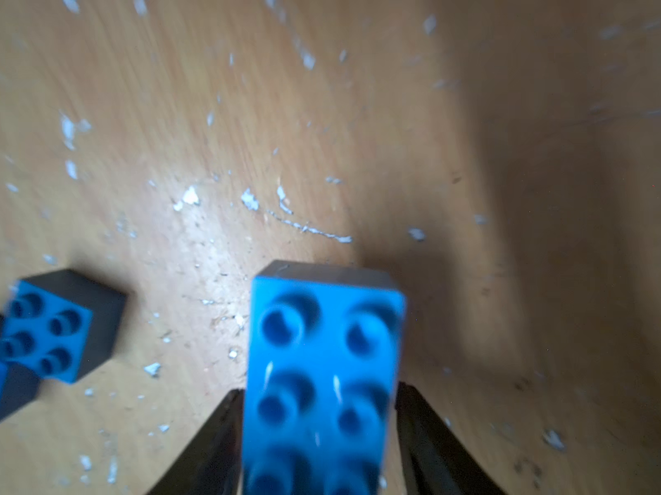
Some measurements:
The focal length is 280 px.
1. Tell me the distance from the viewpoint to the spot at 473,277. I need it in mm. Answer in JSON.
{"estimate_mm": 117}
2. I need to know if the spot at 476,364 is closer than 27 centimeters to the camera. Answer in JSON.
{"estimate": true}
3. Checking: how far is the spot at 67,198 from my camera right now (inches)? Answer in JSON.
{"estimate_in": 4.5}
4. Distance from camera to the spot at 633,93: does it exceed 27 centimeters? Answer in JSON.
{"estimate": false}
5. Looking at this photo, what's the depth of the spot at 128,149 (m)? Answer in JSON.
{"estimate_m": 0.112}
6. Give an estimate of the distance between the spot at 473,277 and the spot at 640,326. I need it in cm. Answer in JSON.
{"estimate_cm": 6.8}
